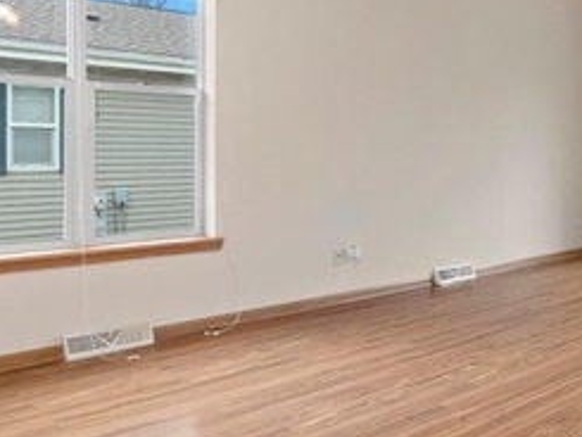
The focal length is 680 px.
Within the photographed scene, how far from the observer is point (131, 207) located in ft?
14.5

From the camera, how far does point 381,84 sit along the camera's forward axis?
541cm

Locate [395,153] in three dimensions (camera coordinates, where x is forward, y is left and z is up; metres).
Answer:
(5.55, -0.89, 0.55)

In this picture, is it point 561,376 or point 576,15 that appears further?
point 576,15

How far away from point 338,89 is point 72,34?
1937 mm

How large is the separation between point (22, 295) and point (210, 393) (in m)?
1.25

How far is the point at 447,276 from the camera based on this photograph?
5.96 metres

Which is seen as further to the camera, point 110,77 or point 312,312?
point 312,312

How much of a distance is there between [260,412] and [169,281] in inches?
59.0

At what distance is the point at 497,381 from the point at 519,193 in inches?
145

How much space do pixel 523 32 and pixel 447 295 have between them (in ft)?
9.75

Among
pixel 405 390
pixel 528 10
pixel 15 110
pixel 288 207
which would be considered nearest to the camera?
pixel 405 390

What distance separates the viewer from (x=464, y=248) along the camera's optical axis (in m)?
6.18

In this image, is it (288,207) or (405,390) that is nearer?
(405,390)

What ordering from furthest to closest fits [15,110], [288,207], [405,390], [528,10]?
[528,10], [288,207], [15,110], [405,390]

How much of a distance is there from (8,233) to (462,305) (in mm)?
3143

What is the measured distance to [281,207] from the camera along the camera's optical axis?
489cm

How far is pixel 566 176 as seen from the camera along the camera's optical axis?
720 cm

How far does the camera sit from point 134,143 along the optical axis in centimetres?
439

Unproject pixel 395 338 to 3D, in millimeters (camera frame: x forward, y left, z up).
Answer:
(4269, -671, -736)

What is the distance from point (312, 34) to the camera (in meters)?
4.94

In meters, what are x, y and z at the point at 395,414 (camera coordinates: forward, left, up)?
(3.02, -0.47, -0.85)

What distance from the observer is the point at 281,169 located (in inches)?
192
